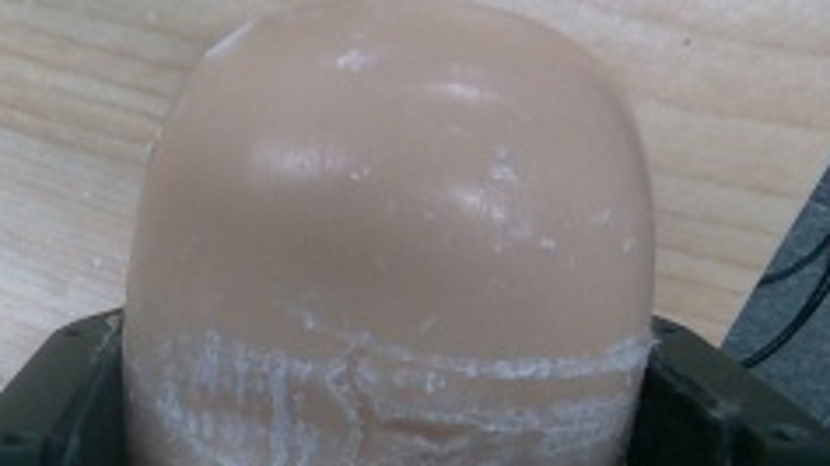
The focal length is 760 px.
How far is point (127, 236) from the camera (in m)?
0.125
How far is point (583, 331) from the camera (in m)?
0.072
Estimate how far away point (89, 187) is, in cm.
12.2
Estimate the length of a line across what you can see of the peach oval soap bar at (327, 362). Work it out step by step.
Real size: about 5.3 cm
Edge pixels: (127, 362), (642, 362)
Size in pixels = 642 - 127 = 515 px
